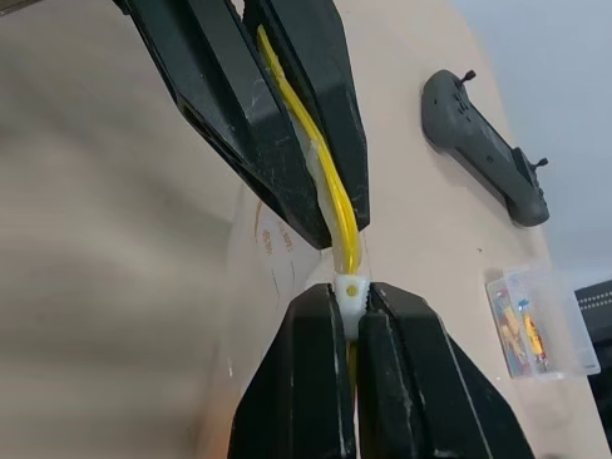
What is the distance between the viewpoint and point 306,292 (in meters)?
0.08

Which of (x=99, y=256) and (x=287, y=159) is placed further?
(x=99, y=256)

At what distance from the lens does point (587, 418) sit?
495 millimetres

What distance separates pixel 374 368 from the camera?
0.224 feet

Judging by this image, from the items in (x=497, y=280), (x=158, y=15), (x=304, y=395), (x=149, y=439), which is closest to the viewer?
(x=304, y=395)

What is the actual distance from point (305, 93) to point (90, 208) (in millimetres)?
123

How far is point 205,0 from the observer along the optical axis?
3.80 inches

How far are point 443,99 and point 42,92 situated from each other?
0.35 metres

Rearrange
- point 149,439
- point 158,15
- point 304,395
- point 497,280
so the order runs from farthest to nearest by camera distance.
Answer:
point 497,280, point 149,439, point 158,15, point 304,395

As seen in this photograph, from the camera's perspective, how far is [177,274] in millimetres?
205

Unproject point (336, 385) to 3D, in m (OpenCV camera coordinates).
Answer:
(0.004, 0.021, 0.064)

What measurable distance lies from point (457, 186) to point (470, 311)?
13.6 cm

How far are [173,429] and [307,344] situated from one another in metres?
0.13

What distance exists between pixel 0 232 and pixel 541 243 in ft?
1.94

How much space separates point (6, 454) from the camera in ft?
0.46

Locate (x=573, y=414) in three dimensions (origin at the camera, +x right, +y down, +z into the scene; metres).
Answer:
(0.261, 0.181, 0.472)

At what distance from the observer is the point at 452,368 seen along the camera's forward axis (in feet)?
0.22

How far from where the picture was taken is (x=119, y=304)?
0.18 m

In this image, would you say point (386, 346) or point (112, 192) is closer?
point (386, 346)

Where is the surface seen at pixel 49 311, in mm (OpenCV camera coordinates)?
(-86, 28, 163)

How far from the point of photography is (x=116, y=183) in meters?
0.20

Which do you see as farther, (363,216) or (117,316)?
(117,316)

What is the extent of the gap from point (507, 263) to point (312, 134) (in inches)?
17.64
